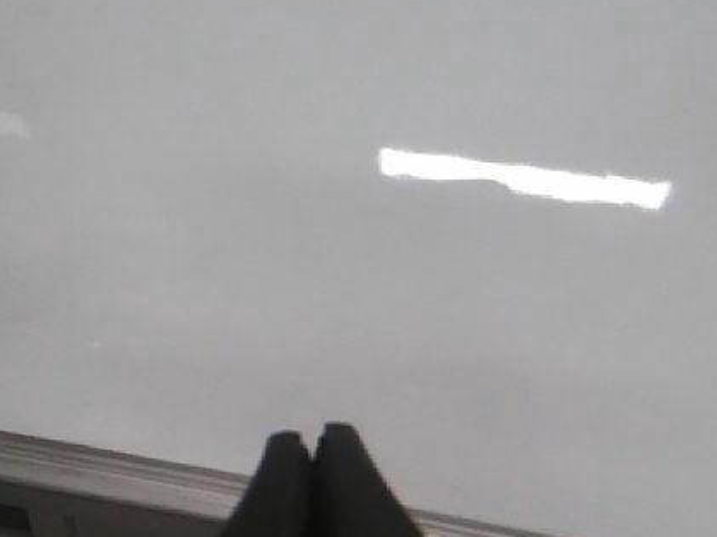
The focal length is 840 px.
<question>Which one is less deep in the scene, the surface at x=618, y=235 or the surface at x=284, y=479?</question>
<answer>The surface at x=284, y=479</answer>
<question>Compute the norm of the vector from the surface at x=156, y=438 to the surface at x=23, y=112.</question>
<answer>13.7 cm</answer>
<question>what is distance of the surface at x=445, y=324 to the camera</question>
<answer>30.5 cm</answer>
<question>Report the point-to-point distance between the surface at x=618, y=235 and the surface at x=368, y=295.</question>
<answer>8.9 cm</answer>
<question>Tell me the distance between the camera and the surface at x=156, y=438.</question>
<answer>32.7 cm</answer>
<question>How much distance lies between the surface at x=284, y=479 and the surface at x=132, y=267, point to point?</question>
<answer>23.8 cm</answer>
